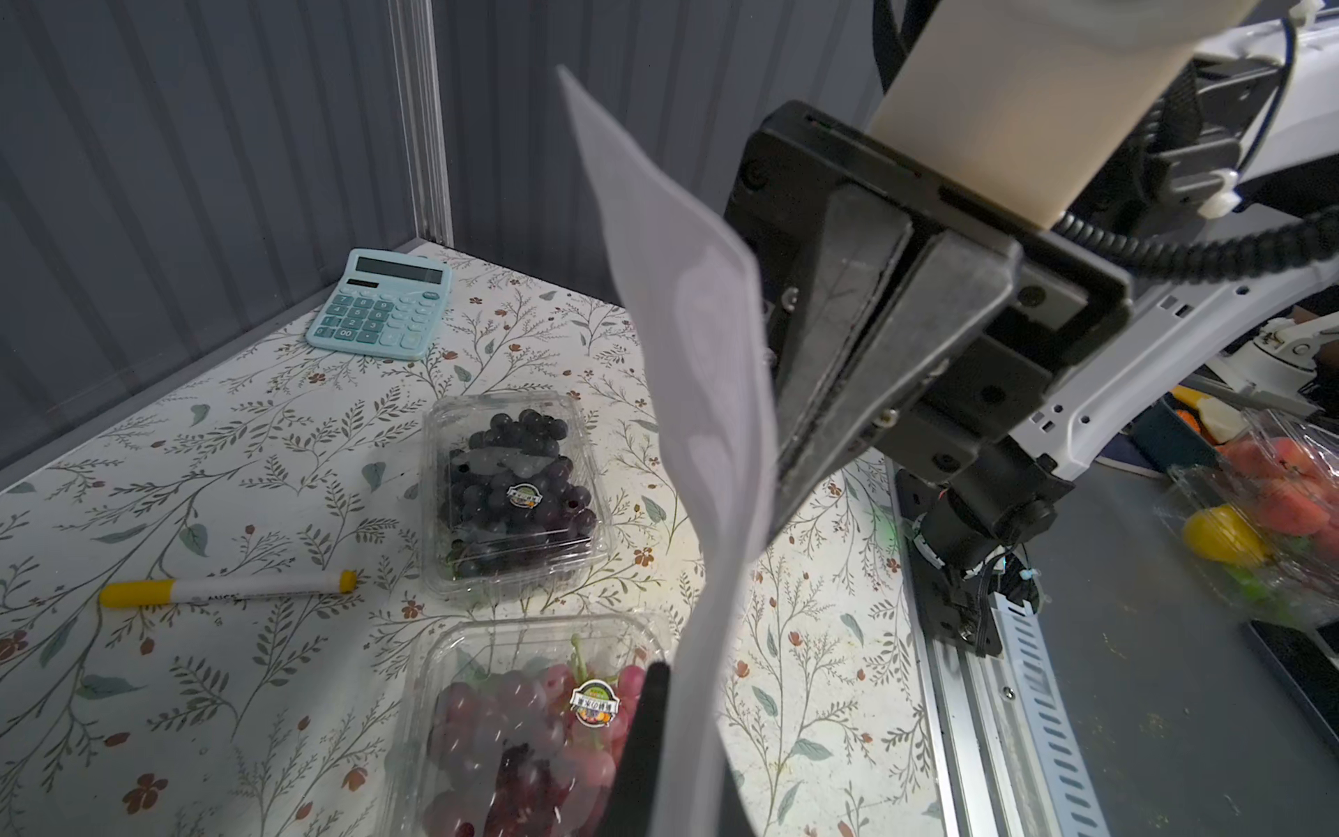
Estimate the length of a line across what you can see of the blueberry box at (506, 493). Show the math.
True size ≈ 13.0 cm
Edges: (421, 499), (599, 487)
Apparent size = √((599 - 421)² + (499 - 487)²) = 178 px
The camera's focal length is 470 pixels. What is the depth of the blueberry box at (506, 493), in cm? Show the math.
Depth = focal length · true size / apparent size = 470 · 13.0 / 178 = 34.3 cm
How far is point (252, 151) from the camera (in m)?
0.479
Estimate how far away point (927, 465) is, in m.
0.147
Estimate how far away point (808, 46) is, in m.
0.530
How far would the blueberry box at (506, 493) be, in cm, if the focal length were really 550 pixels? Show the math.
Depth = focal length · true size / apparent size = 550 · 13.0 / 178 = 40.2 cm
